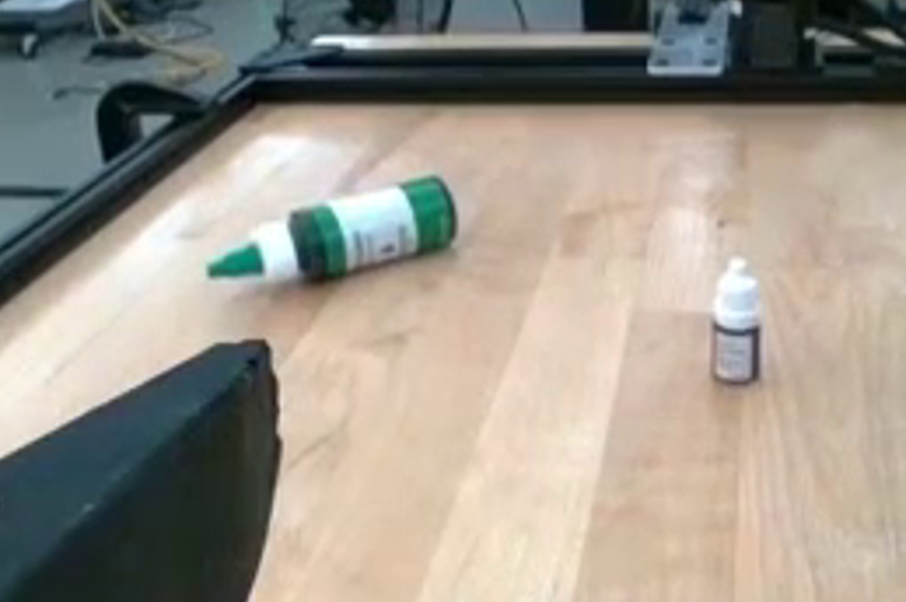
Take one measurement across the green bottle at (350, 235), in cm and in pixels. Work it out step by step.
True size ≈ 11.9 cm
Edges: (207, 272), (451, 209)
Size in the image = √((451 - 207)² + (272 - 209)²) = 252 px
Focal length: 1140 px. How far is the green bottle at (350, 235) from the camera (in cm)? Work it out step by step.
Distance = focal length · true size / size in the image = 1140 · 11.9 / 252 = 53.8 cm
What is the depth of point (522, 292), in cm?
52.2
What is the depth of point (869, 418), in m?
0.413
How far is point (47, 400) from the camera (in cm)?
45.9
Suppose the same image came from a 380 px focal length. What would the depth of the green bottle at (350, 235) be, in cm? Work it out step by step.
Distance = focal length · true size / size in the image = 380 · 11.9 / 252 = 17.9 cm
